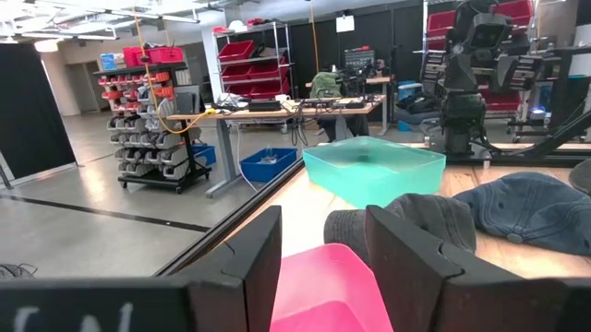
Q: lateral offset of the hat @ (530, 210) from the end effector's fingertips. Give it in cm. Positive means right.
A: 30.1
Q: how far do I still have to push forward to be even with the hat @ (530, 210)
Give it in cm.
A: 25.9
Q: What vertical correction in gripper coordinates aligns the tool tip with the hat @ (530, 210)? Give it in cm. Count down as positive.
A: 13.2
